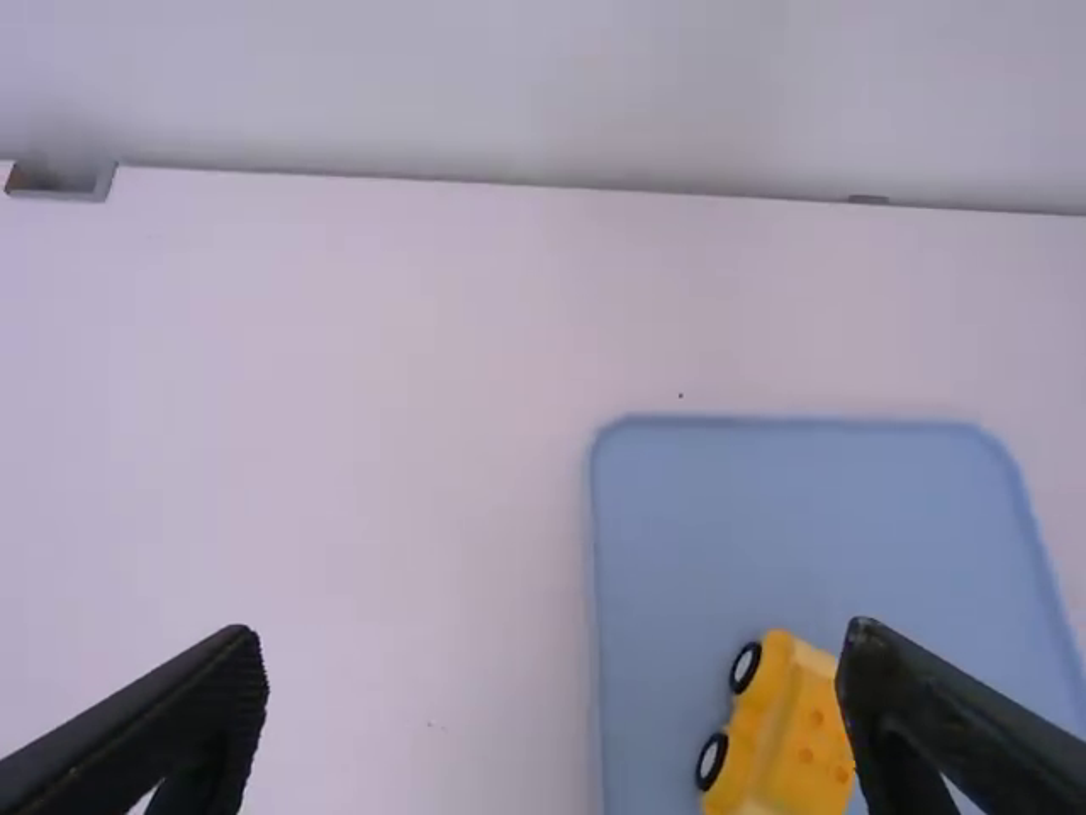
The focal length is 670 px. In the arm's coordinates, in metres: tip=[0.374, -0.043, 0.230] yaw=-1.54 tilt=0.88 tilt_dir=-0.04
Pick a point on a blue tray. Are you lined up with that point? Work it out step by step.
Blue tray: at (764, 510)
Going straight down, the gripper lands at: (506, 701)
Error right in the picture ≈ 0.150 m
Error up in the picture ≈ 0.104 m
Picture right, in the arm's axes = (cos(yaw), sin(yaw)) = (cos(-1.54), sin(-1.54)) = (0.031, -1.000)
Picture up, in the arm's axes = (-sin(yaw), cos(yaw)) = (1.000, 0.031)
Move = error right × picture right + error up × picture up = 0.150 × (0.031, -1.000) + 0.104 × (1.000, 0.031) = (0.109, -0.147) m
Target = tip + move = (0.374, -0.043) + (0.109, -0.147) = (0.483, -0.190) m
Length of the move = √(0.109² + (-0.147)²) = 0.183 m
Lined up (within 0.02 m)? 0.183 ≥ 0.02, so no
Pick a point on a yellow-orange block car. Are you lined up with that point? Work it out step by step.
Yellow-orange block car: at (784, 730)
Going straight down, the gripper lands at: (506, 701)
Error right in the picture ≈ 0.124 m
Error up in the picture ≈ -0.014 m
Picture right, in the arm's axes = (cos(yaw), sin(yaw)) = (cos(-1.54), sin(-1.54)) = (0.031, -1.000)
Picture up, in the arm's axes = (-sin(yaw), cos(yaw)) = (1.000, 0.031)
Move = error right × picture right + error up × picture up = 0.124 × (0.031, -1.000) + (-0.014) × (1.000, 0.031) = (-0.010, -0.124) m
Target = tip + move = (0.374, -0.043) + (-0.010, -0.124) = (0.364, -0.167) m
Length of the move = √((-0.010)² + (-0.124)²) = 0.124 m
Lined up (within 0.02 m)? 0.124 ≥ 0.02, so no
